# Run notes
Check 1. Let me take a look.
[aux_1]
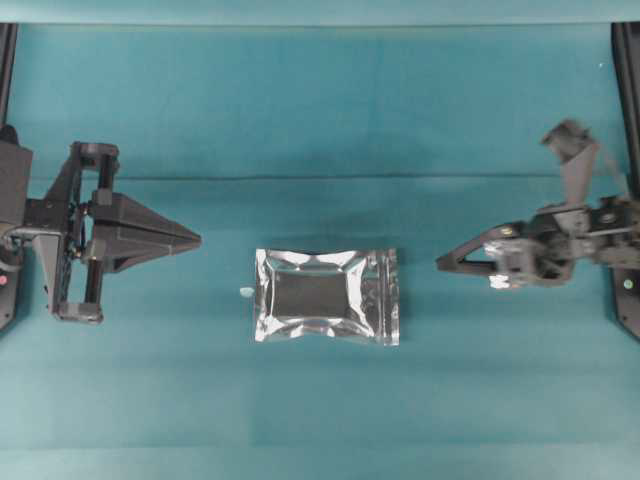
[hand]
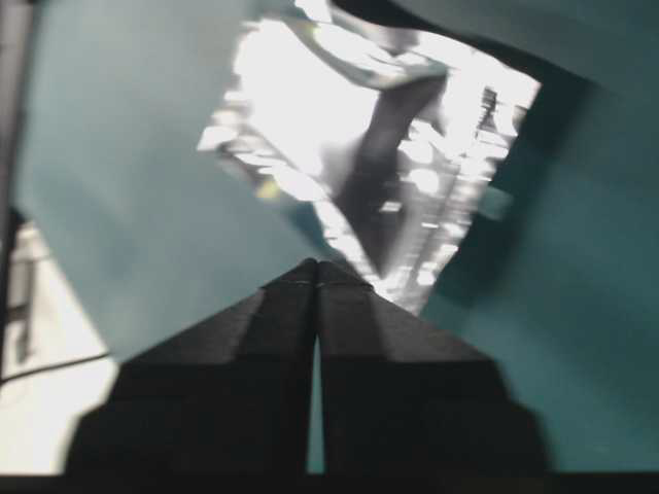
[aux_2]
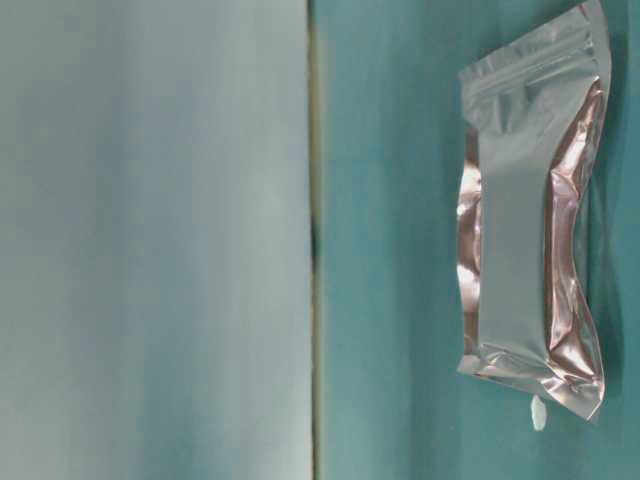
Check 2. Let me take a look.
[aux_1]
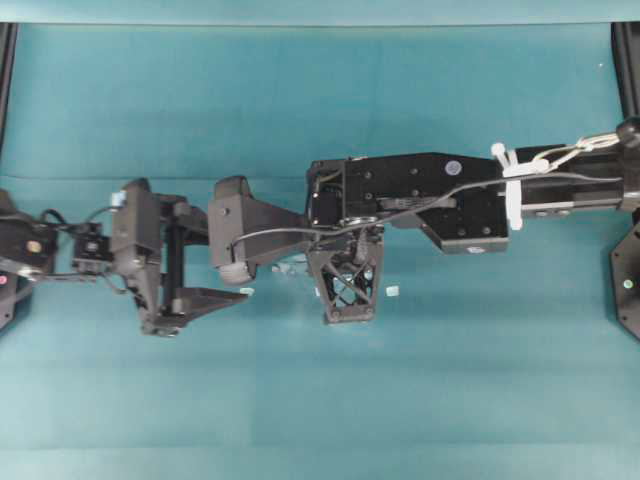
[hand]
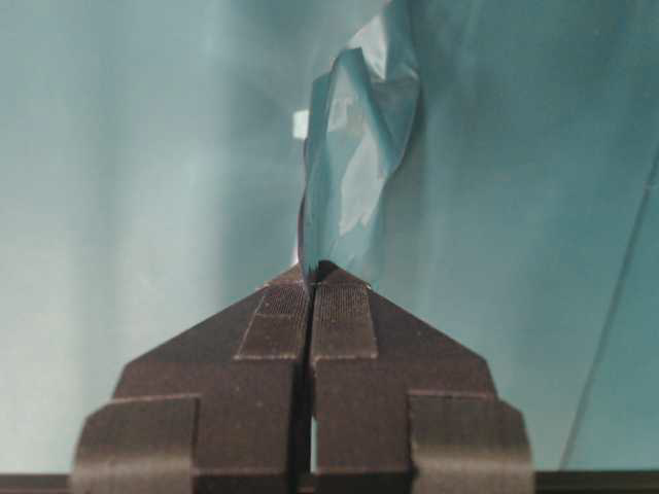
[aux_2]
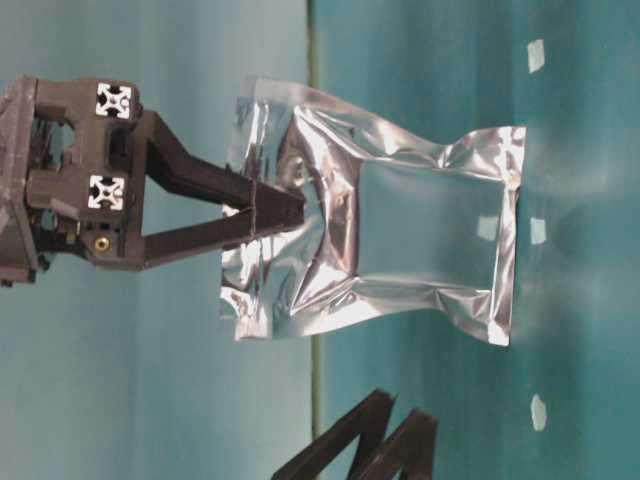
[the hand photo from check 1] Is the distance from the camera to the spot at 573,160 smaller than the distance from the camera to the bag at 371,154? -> Yes
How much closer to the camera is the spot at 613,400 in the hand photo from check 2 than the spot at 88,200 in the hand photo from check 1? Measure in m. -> 0.209 meters
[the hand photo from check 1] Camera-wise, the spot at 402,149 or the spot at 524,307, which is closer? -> The spot at 524,307
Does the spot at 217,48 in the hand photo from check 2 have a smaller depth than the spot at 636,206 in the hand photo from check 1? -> No
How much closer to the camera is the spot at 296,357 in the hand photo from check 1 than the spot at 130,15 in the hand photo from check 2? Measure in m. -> 0.154 meters
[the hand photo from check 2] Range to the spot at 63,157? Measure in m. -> 0.286 meters
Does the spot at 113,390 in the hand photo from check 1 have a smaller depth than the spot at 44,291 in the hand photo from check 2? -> Yes
